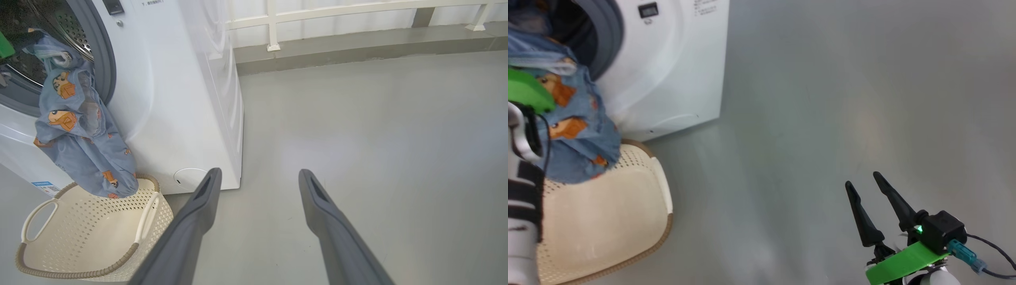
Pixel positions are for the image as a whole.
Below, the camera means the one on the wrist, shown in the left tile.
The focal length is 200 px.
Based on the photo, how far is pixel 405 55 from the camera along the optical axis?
35.11 inches

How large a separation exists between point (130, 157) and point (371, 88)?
2.775 feet

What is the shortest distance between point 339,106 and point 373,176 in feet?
1.025

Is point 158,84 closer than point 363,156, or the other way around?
point 158,84

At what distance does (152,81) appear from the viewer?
29.4cm

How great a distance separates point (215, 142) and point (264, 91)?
1.747 ft

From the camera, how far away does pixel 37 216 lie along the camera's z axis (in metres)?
0.384

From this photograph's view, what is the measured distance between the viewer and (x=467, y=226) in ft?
1.209

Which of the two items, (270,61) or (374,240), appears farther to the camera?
(270,61)

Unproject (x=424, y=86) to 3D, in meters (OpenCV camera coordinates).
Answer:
(0.658, -0.212, 0.728)

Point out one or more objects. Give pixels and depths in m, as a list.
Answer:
- white railing (274,24): 0.865 m
- washing machine (170,98): 0.311 m
- small blue label (44,186): 0.484 m
- clothes (75,131): 0.313 m
- basket (91,273): 0.295 m
- grey floor (357,138): 0.589 m

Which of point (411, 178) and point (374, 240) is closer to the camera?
point (374, 240)

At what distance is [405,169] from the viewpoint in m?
0.489

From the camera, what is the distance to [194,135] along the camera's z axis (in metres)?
0.367

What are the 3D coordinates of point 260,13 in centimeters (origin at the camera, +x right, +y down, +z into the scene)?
(3.0, -57.3, 85.9)

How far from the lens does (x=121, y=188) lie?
1.285ft

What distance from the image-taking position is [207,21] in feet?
1.091

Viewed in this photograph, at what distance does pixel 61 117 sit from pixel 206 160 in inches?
9.87
